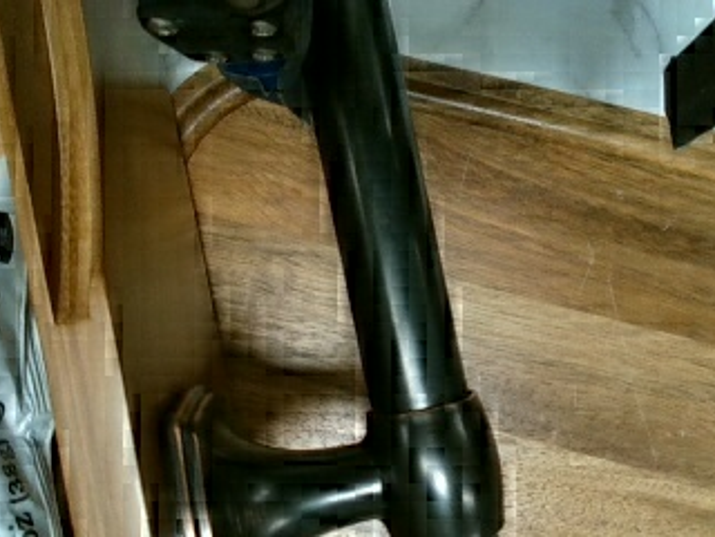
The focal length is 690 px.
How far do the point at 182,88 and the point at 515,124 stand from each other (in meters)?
0.104

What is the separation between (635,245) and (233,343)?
0.423 ft

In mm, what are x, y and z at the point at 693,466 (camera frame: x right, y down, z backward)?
(103, 61, -214)

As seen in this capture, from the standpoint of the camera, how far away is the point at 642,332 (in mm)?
216

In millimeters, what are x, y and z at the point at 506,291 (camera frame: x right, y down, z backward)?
(46, 7, -215)

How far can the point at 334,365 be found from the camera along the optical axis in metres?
0.212

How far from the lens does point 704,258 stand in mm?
217

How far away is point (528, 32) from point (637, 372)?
0.374 feet

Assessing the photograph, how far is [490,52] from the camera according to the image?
0.223 metres

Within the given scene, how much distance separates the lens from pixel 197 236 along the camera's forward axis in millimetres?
208

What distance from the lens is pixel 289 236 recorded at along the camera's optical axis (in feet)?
0.701

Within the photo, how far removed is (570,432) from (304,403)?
0.270ft

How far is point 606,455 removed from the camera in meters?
0.214

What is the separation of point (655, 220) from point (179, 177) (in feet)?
0.481

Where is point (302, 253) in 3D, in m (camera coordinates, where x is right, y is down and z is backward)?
(-0.017, -0.005, -0.214)

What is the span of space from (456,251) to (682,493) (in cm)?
10.1

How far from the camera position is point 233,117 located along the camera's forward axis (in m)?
0.214

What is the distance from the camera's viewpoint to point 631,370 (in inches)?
8.46
